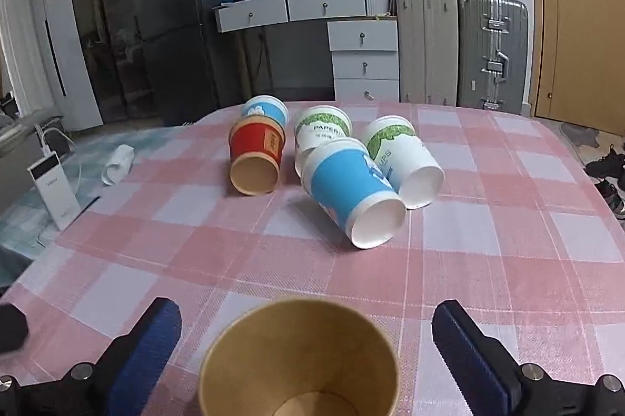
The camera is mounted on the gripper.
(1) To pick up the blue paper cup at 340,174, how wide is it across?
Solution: 0.056 m
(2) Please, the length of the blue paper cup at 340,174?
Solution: 0.103 m
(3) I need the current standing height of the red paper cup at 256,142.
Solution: 0.063 m
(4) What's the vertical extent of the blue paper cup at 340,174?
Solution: 0.066 m
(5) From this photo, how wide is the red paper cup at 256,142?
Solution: 0.057 m
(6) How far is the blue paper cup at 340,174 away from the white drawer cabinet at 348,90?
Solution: 1.498 m
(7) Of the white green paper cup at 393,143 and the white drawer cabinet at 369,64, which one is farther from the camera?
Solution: the white drawer cabinet
